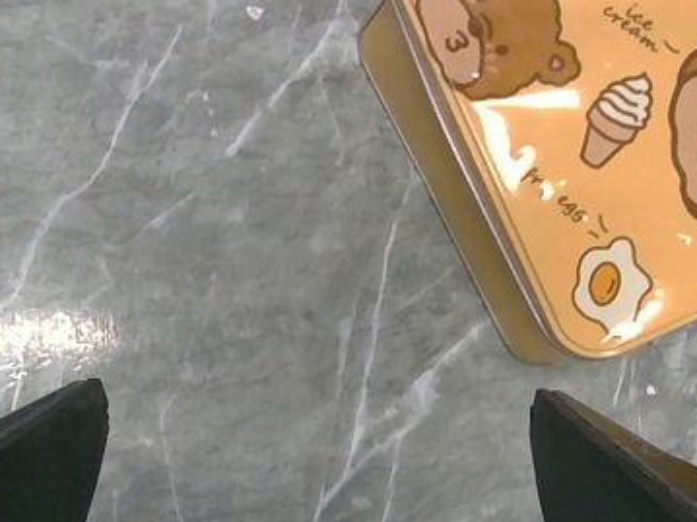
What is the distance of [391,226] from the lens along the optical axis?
34.0 cm

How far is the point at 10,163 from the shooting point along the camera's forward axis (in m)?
0.293

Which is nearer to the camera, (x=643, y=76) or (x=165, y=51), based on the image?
(x=643, y=76)

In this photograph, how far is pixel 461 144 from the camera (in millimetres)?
298

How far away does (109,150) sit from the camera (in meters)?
0.306

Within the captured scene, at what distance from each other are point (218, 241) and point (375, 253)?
0.069m

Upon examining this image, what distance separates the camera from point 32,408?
125 mm

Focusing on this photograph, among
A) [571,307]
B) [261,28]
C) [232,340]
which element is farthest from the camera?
[261,28]

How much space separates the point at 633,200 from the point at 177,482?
204 millimetres

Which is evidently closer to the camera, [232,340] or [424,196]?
[232,340]

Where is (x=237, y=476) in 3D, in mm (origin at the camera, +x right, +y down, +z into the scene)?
(-44, 86, 297)

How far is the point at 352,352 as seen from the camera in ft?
1.058

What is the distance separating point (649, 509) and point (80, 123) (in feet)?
0.892

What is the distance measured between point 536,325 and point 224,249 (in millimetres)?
134

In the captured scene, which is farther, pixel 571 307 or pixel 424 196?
pixel 424 196

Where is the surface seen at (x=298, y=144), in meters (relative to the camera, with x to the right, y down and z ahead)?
(-0.022, -0.050, 0.333)

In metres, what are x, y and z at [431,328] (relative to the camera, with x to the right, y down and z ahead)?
(0.037, 0.030, 0.337)

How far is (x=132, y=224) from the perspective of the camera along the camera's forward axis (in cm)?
30.4

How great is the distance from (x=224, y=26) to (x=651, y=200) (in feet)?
0.623

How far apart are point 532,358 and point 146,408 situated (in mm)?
168

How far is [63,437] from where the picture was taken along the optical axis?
12.6cm

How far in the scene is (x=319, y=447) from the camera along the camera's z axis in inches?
12.20

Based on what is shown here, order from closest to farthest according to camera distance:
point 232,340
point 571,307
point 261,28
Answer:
point 571,307, point 232,340, point 261,28
